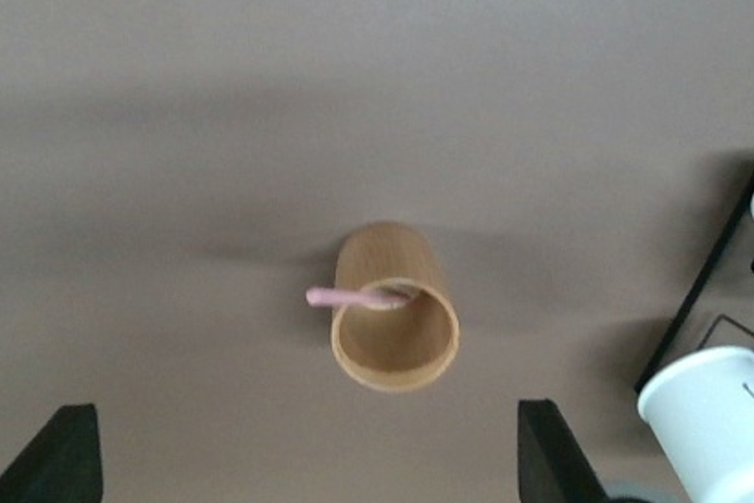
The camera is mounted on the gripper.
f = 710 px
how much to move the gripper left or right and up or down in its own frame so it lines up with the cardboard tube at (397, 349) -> right by 41 millimeters, down by 119 millimeters
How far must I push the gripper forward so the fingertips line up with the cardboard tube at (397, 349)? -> 328 millimeters
